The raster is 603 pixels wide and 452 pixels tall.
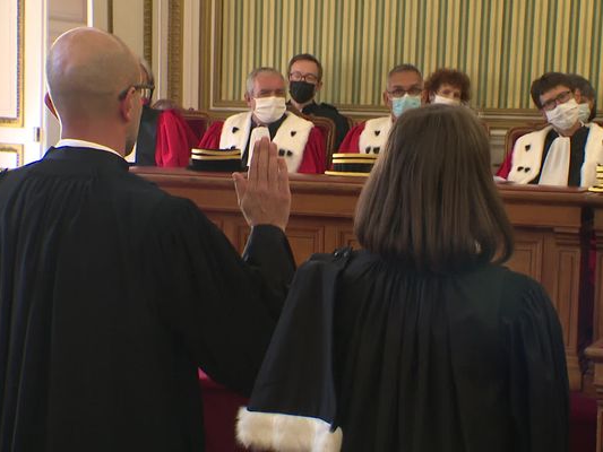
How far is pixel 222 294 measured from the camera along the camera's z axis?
2.55m

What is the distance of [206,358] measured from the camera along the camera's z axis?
2.59m

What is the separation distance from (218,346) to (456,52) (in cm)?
685

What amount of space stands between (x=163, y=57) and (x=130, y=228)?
745 cm

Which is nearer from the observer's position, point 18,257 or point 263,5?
point 18,257

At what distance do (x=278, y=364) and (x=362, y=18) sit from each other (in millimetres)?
7315

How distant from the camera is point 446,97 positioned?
7948mm

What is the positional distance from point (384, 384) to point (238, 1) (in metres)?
7.86

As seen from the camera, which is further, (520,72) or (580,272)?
(520,72)

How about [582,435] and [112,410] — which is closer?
[112,410]

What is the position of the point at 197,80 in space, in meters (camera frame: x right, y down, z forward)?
(-0.93, -1.30, 9.75)

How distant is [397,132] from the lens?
2.23 m

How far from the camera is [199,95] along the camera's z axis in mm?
9774

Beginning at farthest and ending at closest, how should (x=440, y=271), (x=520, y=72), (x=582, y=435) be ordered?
(x=520, y=72)
(x=582, y=435)
(x=440, y=271)

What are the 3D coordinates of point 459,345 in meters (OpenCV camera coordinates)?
(0.32, 0.24, 2.18)

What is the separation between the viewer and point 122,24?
943cm

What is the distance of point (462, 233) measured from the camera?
217 centimetres

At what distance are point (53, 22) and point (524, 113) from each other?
3.93 metres

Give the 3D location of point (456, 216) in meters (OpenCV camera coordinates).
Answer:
(0.31, -0.02, 2.18)

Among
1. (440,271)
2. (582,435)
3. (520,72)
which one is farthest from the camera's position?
(520,72)

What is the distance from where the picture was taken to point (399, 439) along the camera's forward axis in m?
2.22

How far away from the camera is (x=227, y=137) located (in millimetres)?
8208

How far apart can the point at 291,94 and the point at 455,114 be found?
21.2ft
